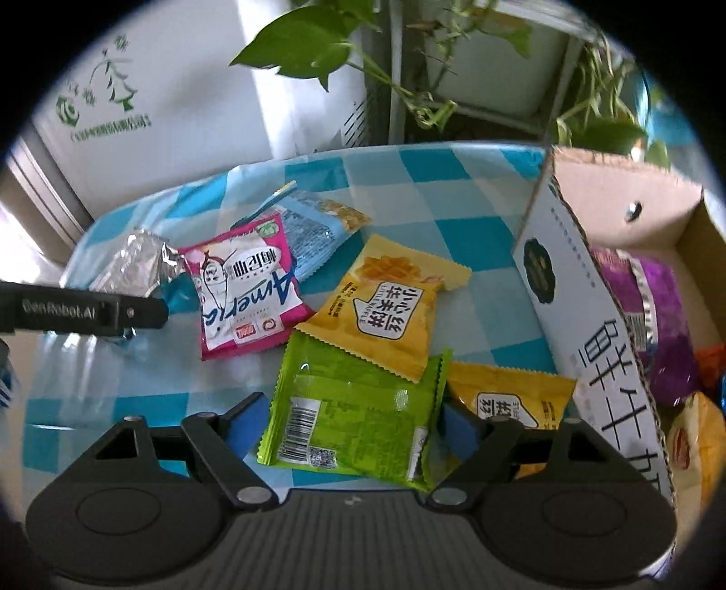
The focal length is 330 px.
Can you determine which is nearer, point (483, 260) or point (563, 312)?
point (563, 312)

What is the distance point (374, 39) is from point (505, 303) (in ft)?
1.41

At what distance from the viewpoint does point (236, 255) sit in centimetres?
19.0

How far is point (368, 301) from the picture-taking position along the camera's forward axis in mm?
173

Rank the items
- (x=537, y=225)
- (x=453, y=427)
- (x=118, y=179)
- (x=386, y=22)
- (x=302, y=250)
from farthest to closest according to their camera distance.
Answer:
(x=118, y=179) → (x=386, y=22) → (x=302, y=250) → (x=537, y=225) → (x=453, y=427)

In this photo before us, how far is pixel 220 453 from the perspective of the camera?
6.9 cm

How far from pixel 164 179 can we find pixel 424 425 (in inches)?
16.26

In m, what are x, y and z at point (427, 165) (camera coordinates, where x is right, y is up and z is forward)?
(0.069, 0.134, 0.287)

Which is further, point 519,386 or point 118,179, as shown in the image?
point 118,179

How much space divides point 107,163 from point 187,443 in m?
0.49

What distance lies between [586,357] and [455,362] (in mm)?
67

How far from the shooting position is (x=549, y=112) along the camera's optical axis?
14.65 inches

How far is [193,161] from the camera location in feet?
1.06

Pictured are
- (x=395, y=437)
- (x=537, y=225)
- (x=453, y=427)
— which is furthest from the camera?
(x=537, y=225)

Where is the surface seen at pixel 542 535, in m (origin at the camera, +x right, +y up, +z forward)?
(0.031, -0.036, 0.039)

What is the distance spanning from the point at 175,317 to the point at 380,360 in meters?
0.14

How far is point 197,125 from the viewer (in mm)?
277

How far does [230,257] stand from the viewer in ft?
0.62

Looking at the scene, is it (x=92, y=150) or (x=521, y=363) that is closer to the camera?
(x=521, y=363)

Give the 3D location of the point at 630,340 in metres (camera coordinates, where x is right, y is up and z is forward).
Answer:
(0.109, -0.012, 0.099)

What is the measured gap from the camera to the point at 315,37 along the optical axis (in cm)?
13.7

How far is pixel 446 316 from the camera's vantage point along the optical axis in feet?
0.62

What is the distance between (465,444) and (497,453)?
1.24 inches
